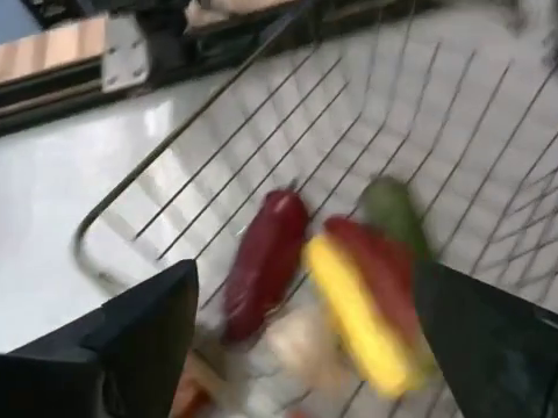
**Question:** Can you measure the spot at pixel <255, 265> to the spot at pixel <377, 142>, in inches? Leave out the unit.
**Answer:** 6.7

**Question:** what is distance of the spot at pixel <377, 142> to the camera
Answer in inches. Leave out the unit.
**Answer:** 13.9

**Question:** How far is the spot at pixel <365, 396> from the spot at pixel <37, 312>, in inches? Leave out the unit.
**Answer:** 10.6

